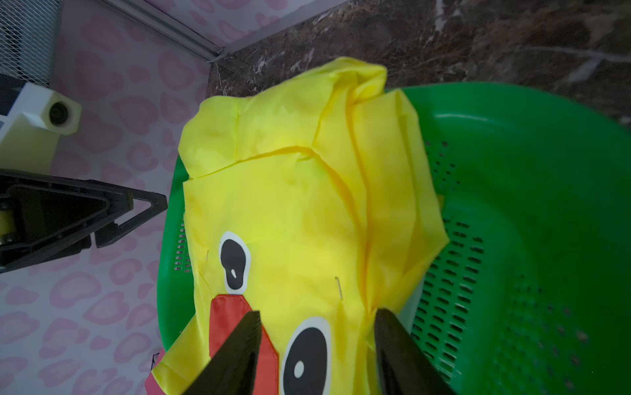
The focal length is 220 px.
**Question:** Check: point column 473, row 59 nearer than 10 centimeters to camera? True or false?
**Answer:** false

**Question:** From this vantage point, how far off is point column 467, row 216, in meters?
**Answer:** From the viewpoint of this photo, point column 467, row 216 is 0.148 meters away.

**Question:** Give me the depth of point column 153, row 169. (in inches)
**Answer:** Point column 153, row 169 sits 19.9 inches from the camera.

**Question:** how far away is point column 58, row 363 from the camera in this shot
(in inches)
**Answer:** The distance between the lens and point column 58, row 363 is 17.9 inches.

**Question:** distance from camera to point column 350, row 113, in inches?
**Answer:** Seen from the camera, point column 350, row 113 lies at a depth of 4.1 inches.

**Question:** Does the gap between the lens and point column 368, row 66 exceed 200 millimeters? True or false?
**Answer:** false

